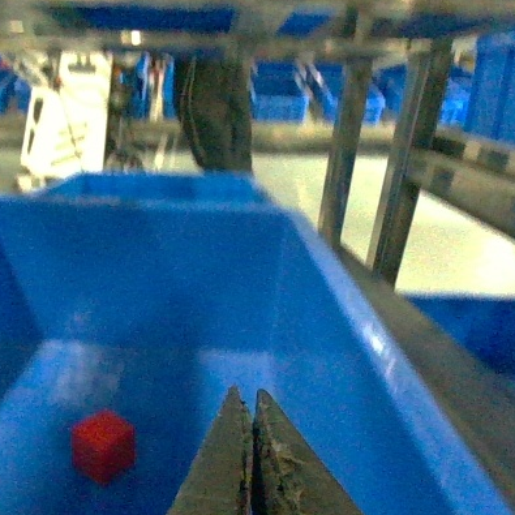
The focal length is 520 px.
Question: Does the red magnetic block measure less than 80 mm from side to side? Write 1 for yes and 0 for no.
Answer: 1

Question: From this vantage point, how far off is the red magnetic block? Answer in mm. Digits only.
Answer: 391

